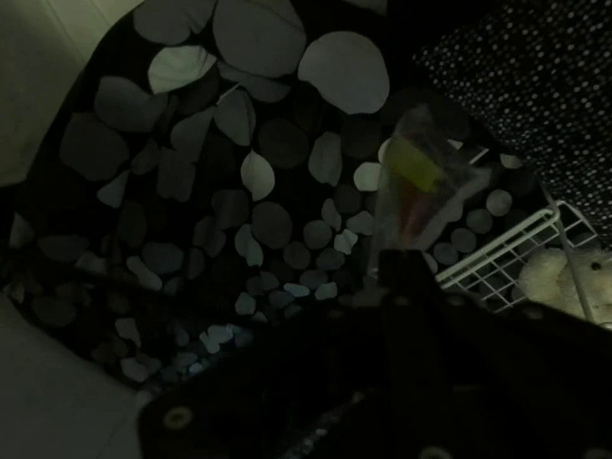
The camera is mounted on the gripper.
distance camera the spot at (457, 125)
About 0.557 metres.
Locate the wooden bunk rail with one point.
I don't see the wooden bunk rail anywhere in the frame.
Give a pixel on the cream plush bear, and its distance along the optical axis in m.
(602, 287), 0.479 metres
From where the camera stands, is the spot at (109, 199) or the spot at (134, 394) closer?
The spot at (109, 199) is in front.
